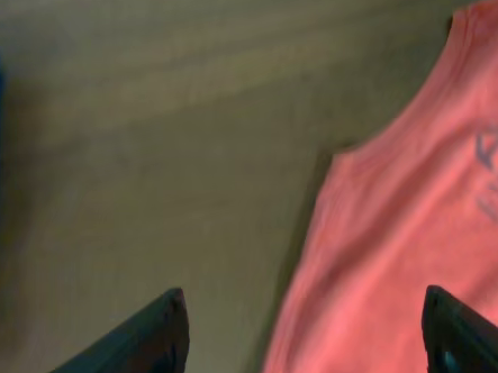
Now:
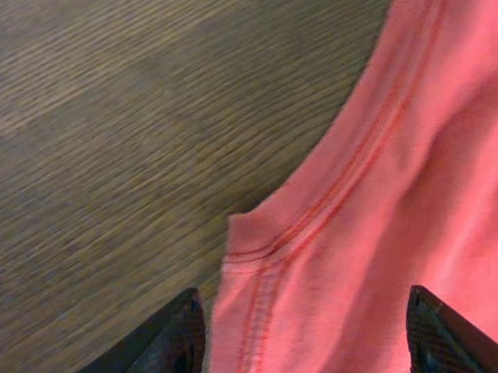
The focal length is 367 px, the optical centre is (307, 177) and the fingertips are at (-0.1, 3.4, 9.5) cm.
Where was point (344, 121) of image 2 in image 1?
[397, 126]
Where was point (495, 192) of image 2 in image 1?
[458, 176]
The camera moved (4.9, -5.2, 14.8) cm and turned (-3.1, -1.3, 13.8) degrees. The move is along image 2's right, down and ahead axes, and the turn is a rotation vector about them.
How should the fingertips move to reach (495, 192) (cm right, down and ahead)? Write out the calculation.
In image 1: (458, 176)
Lens distortion: small
Without the rotation = (458, 176) rotated by (3.1, 1.3, -13.8) degrees = (461, 119)
Parallax in y = 119 - 192 = -73 px
Pixels from centre = 119 - 177 = -58 px
Depth = (focal length × move down - pixels from centre × move ahead) / parallax = (367 × (-5.2) - (-58) × 14.8) / (-73) = (-1908.4 - (-858.4)) / (-73) = -1050 / (-73) = 14.4 cm
Right of the camera = (x - centre x) × depth / focal length = (495 - 307) × 14.4 / 367 = 7.4 cm
Down from the camera = (y - centre y) × depth / focal length = (192 - 177) × 14.4 / 367 = 0.6 cm
From the fingertips = (right, down, depth) - fingertips = (7.4, 0.6, 14.4) - (-0.1, 3.4, 9.5) = (7.5, -2.8, 4.9) cm
Is that point where the fingertips would close? no
